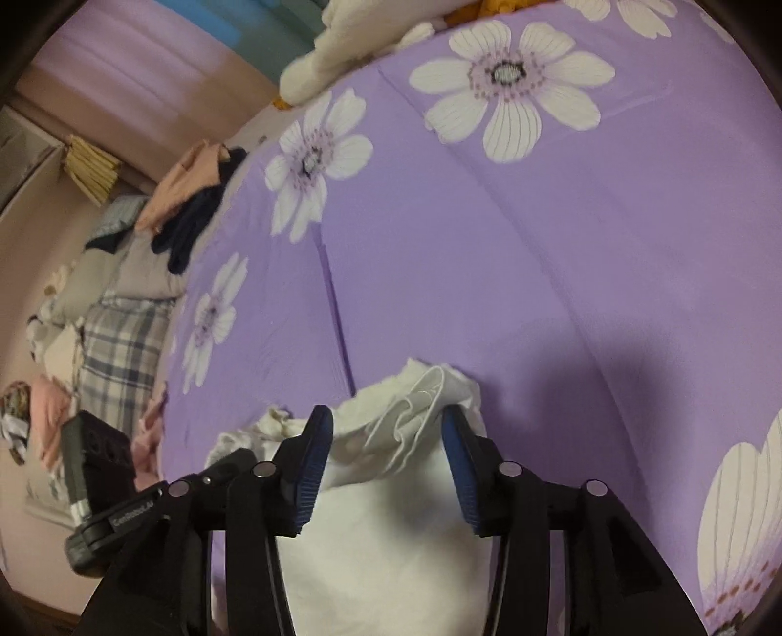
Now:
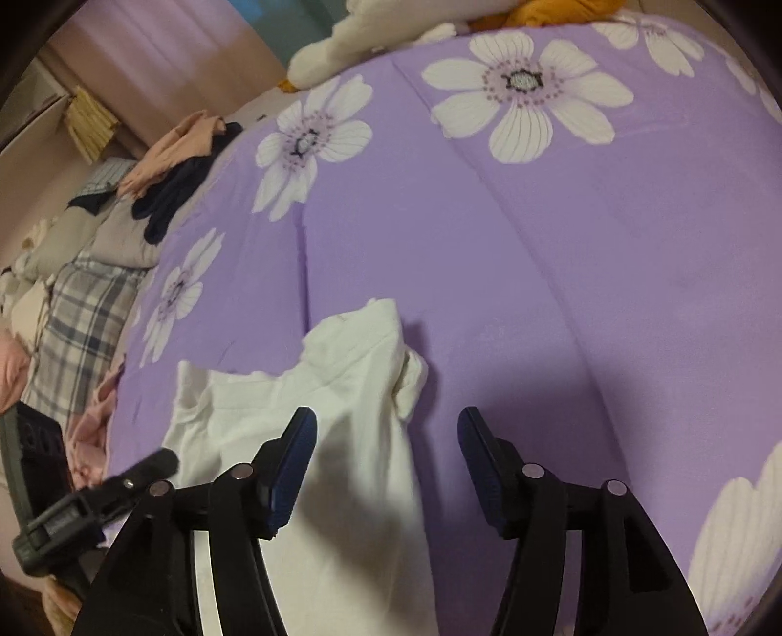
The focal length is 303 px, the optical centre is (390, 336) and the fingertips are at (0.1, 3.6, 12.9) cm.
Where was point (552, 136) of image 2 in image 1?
[540, 127]
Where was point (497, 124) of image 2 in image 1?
[488, 123]
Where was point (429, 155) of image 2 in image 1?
[428, 163]
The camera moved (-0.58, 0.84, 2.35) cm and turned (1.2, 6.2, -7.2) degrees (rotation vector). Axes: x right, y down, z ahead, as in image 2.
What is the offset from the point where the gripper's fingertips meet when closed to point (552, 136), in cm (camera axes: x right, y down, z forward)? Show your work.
Match in image 1: (540, 127)
Lens distortion: too large to triangulate
Depth by eye ≈ 18.6 cm
Right of the camera ≈ 13.6 cm
Down from the camera ≈ -16.8 cm
Offset = (right, down, depth) - fingertips = (13.6, -16.8, 18.6) - (0.1, 3.6, 12.9) = (13.5, -20.4, 5.7) cm
Would closing now pinch that exact spot? no
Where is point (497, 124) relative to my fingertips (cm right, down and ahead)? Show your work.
Match in image 1: (488, 123)
Lens distortion: too large to triangulate
Depth by eye ≈ 21.7 cm
Right of the camera ≈ 9.9 cm
Down from the camera ≈ -19.7 cm
Offset = (right, down, depth) - fingertips = (9.9, -19.7, 21.7) - (0.1, 3.6, 12.9) = (9.8, -23.3, 8.8) cm
Would closing now pinch that exact spot? no
